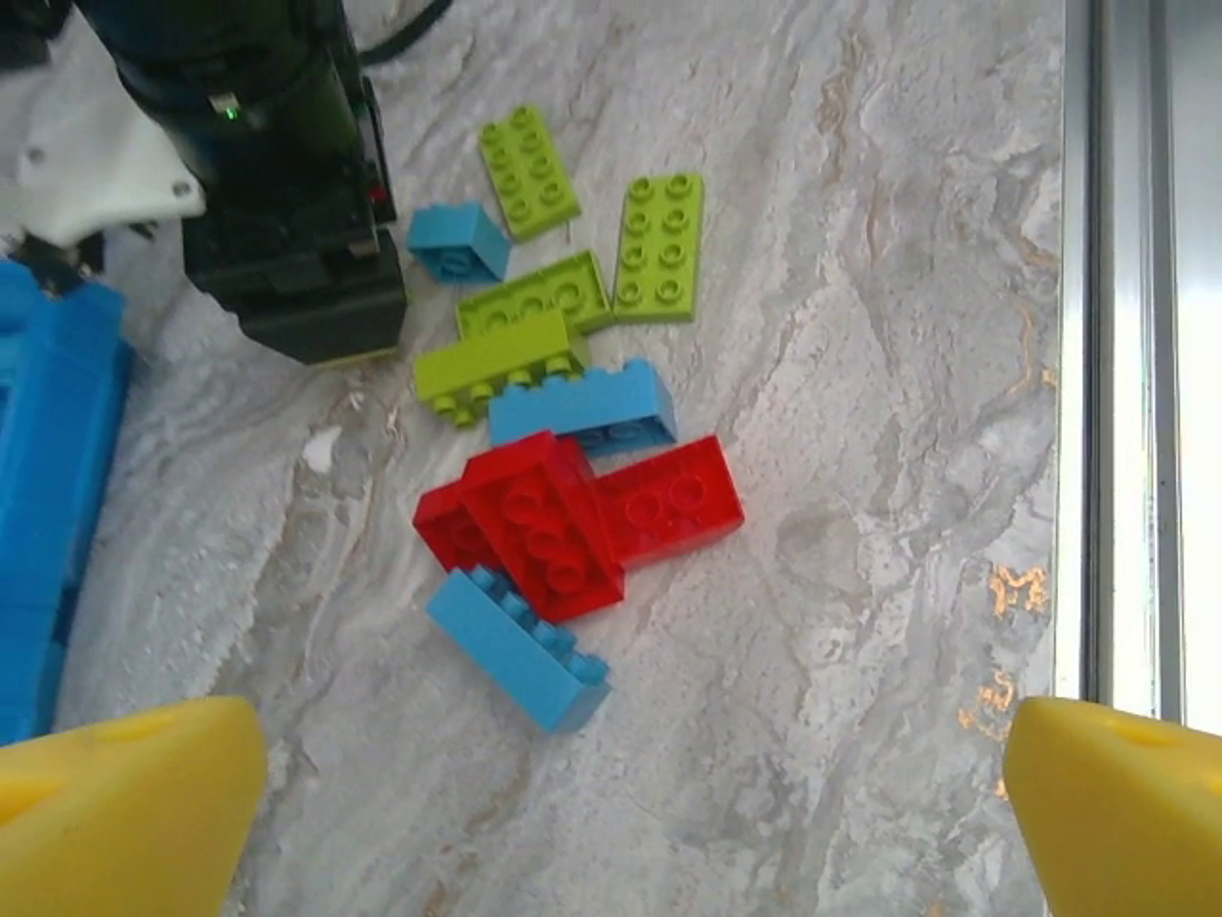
[INFO] the light blue brick at column 455, row 243 span across: 4.3 cm
[INFO] the lime brick at column 520, row 153 width, estimated: 3.1 cm
[INFO] the lime brick at column 520, row 153 observed depth: 33.8 cm
[INFO] width of the blue lego at column 558, row 682: 2.5 cm
[INFO] distance the lime brick at column 520, row 153 to the blue lego at column 558, row 682: 23.3 cm
[INFO] deeper of the light blue brick at column 455, row 243 and the blue lego at column 558, row 682: the light blue brick
